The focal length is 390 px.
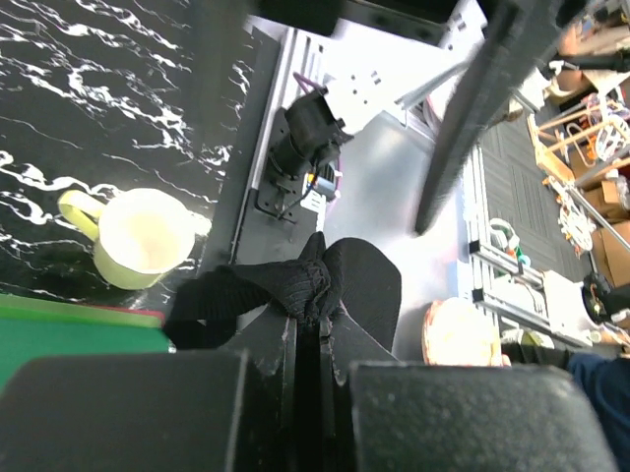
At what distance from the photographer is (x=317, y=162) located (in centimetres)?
53.4

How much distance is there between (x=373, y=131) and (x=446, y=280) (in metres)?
0.34

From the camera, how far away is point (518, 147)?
3.15m

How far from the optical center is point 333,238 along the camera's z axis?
0.63m

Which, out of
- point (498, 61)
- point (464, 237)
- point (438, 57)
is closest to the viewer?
point (498, 61)

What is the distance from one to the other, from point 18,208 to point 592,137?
3.86 metres

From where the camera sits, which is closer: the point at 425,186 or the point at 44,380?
the point at 44,380

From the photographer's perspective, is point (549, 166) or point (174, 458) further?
point (549, 166)

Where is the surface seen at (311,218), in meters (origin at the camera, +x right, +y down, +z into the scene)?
(-0.008, -0.033, 0.612)

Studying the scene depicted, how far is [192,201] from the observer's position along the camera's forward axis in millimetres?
509

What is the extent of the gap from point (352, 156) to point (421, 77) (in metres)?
0.28

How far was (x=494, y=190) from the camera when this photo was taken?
264.8cm

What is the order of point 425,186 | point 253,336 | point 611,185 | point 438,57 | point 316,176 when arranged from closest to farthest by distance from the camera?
point 253,336 < point 425,186 < point 438,57 < point 316,176 < point 611,185

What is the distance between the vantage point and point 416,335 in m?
0.66

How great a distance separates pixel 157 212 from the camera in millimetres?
360

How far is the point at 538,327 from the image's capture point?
0.86 meters

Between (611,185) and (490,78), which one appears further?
(611,185)

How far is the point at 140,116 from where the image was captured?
50.5 cm

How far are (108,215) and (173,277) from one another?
14.4 cm

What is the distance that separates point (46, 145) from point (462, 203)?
78.6cm

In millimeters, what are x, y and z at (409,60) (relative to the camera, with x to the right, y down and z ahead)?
(109, -209, 445)

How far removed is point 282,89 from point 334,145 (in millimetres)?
228

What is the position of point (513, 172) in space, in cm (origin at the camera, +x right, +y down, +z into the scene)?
(151.1, -51.5, 292.6)
